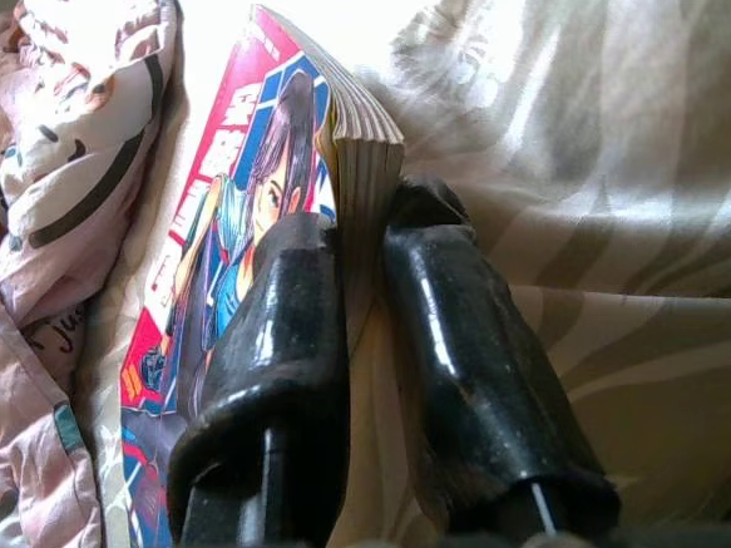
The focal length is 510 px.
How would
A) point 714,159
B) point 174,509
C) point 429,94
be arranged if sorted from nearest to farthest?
1. point 174,509
2. point 714,159
3. point 429,94

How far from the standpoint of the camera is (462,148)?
136 millimetres

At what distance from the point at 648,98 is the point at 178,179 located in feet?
0.833

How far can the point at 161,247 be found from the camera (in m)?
0.287

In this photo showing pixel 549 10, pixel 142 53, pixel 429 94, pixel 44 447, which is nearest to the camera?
pixel 549 10

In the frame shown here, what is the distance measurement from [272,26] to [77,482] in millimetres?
256

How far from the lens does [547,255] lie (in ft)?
0.378

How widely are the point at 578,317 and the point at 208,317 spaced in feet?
0.417

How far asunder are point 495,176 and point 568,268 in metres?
0.030

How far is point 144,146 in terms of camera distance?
0.320 metres

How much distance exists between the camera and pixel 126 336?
29.4cm

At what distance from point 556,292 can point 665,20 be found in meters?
0.064

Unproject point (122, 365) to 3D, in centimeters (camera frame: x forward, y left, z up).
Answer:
(28.5, 14.1, -5.3)

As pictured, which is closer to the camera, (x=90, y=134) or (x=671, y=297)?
(x=671, y=297)

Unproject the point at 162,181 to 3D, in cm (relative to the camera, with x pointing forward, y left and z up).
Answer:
(31.0, 12.9, 5.9)

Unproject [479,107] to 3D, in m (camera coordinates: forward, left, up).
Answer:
(0.136, -0.031, 0.046)

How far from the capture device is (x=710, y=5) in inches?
4.11

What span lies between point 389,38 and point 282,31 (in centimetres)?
3.8

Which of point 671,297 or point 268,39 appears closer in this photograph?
point 671,297

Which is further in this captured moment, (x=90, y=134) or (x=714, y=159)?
(x=90, y=134)

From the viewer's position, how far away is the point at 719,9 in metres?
0.104

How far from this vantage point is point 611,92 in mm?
114

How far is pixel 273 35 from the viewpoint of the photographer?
0.165 meters
